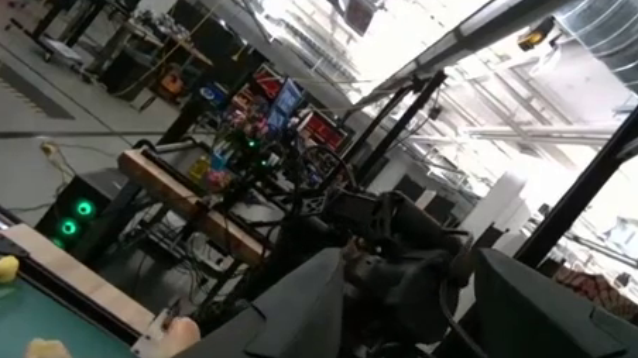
From the camera, how far is the spot at pixel (x=96, y=295)?

Roughly 0.89 m.

From the camera, how far is the spot at pixel (x=425, y=150)?

Roughly 5.30 m.

From the camera, how far is the spot at pixel (x=71, y=26)?

Roughly 5.36 m.

From the camera, how far is the spot at pixel (x=539, y=238)?

Roughly 0.76 m.

From the camera, how far is the spot at pixel (x=55, y=155)?

Roughly 3.40 m.

From the camera, how far is the spot at pixel (x=99, y=220)?

Roughly 2.11 m.

What distance separates the spot at pixel (x=47, y=0) from the camera?

It's about 5.23 m away.

Next, the distance between the spot at pixel (x=55, y=155) and the spot at pixel (x=425, y=150).

Roughly 3.62 m.

